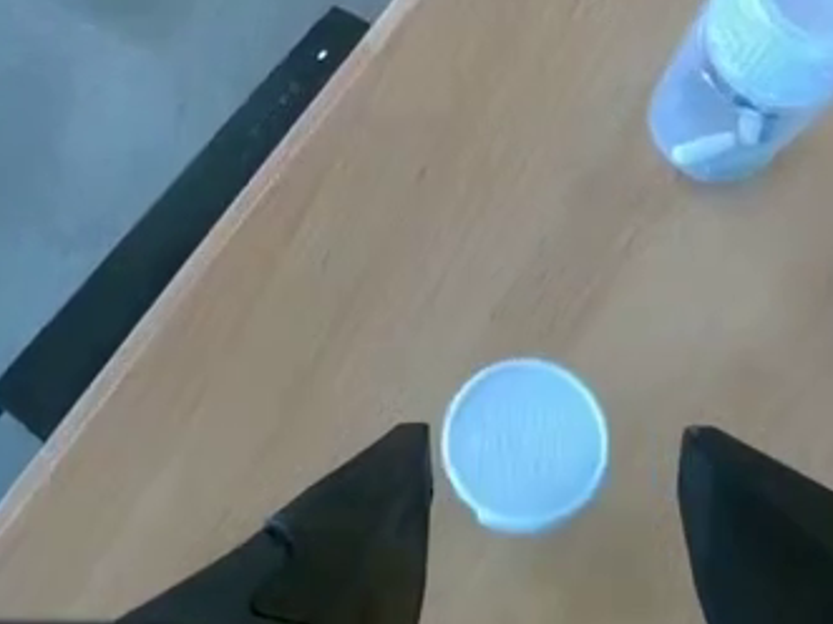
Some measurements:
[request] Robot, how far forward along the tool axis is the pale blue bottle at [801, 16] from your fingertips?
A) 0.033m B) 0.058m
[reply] B
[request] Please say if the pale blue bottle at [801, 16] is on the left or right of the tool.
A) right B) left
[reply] A
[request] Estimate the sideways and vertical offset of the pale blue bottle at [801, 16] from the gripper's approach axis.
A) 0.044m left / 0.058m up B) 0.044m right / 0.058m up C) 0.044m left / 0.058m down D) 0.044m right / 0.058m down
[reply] B
